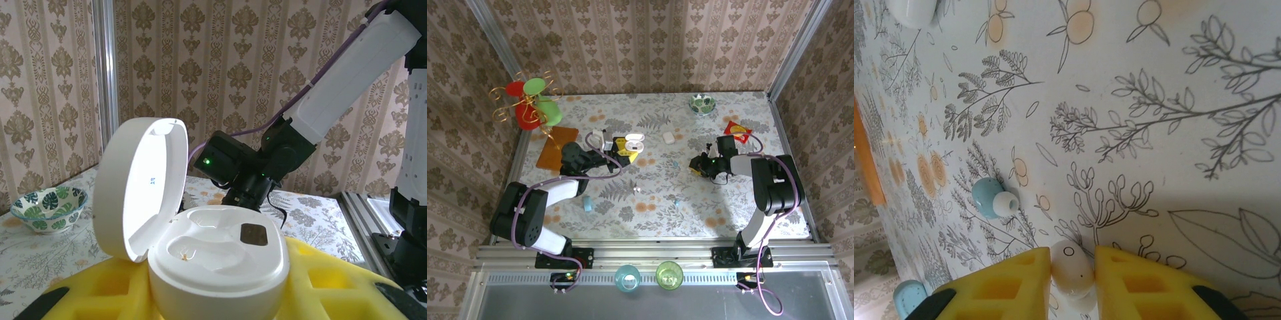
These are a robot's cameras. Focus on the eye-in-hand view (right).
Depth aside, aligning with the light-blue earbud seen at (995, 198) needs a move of 4 centimetres to the left and 0 centimetres up.
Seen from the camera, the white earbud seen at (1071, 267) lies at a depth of 9 centimetres.
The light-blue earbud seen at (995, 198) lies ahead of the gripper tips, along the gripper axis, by 4 centimetres.
